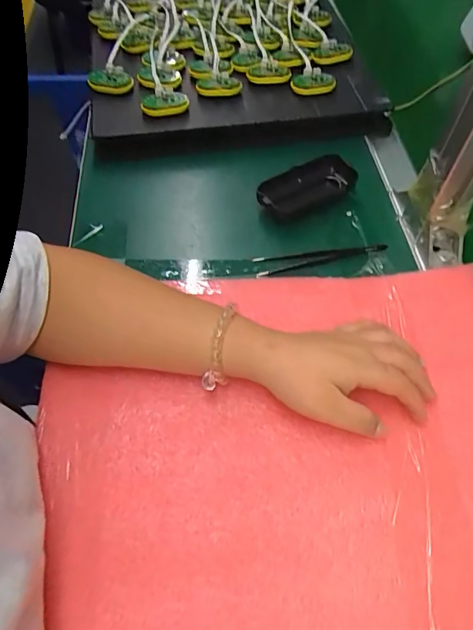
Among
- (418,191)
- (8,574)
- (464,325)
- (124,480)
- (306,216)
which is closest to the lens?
(8,574)

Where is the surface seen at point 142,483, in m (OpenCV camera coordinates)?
(-0.067, 0.120, 0.311)

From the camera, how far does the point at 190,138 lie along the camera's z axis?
0.515m

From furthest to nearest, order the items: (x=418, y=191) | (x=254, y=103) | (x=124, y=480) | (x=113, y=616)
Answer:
1. (x=254, y=103)
2. (x=418, y=191)
3. (x=124, y=480)
4. (x=113, y=616)

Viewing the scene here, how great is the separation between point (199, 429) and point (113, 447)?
0.064 metres

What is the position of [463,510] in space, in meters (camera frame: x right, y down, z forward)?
(0.160, 0.138, 0.308)

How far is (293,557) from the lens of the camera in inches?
11.34

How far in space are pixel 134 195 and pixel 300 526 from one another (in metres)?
0.385

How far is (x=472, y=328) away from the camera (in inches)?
14.91

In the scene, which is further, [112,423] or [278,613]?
[112,423]

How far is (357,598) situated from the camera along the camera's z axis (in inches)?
10.85

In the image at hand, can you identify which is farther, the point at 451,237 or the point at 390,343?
the point at 451,237

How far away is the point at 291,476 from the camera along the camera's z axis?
0.315 m

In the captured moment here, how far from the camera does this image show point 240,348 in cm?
31.8

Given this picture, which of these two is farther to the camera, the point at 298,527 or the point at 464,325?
the point at 464,325

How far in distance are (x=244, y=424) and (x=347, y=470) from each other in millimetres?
82

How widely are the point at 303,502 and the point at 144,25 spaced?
2.077ft

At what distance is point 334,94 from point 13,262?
0.446 m

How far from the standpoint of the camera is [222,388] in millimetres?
351

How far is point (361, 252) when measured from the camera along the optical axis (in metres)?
0.441

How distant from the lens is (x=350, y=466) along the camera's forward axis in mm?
322

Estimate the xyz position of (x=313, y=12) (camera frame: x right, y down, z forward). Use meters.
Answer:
(0.114, -0.450, 0.649)

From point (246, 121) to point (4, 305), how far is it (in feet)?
1.190
